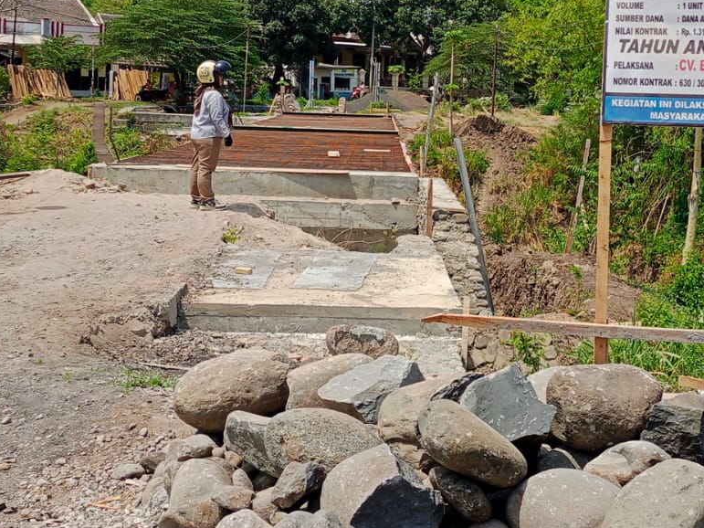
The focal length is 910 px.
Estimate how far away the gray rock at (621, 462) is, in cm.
344.9
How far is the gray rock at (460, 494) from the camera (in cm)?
325.6
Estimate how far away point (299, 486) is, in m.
3.348
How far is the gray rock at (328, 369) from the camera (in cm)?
417.2
